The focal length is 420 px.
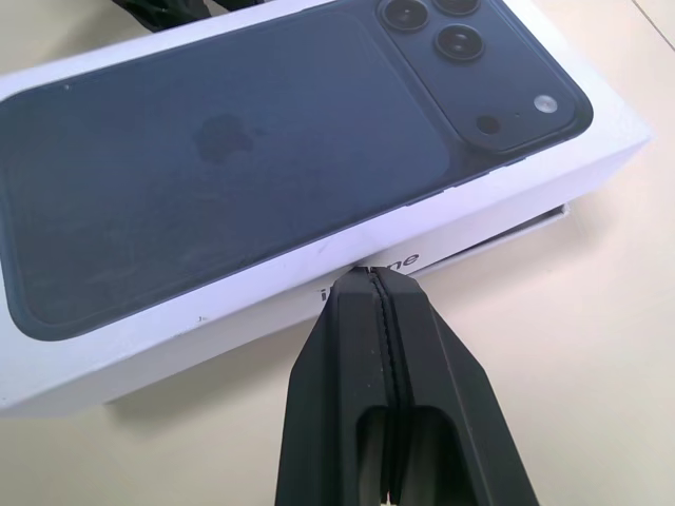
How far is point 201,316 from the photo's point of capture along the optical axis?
0.088 meters

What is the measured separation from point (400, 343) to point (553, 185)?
0.069 m

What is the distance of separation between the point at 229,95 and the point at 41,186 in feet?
0.169

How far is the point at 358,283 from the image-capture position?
0.281ft

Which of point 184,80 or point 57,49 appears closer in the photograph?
point 184,80

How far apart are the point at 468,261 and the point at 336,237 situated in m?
0.072

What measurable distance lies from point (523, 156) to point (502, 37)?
0.137ft

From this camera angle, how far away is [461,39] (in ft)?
0.393

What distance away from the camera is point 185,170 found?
0.102 m

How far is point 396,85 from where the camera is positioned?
4.41 inches

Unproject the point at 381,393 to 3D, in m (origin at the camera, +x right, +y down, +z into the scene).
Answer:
(0.007, 0.020, 0.059)

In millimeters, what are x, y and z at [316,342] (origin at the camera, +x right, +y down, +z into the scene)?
(-3, 16, 72)

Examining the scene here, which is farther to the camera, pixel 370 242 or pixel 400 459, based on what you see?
pixel 370 242

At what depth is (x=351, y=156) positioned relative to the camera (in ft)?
0.337

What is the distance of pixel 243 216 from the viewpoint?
0.097 m

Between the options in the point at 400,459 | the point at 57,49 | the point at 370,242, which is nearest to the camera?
the point at 400,459

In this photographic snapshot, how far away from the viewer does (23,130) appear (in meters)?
0.107

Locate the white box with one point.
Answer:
(533, 224)
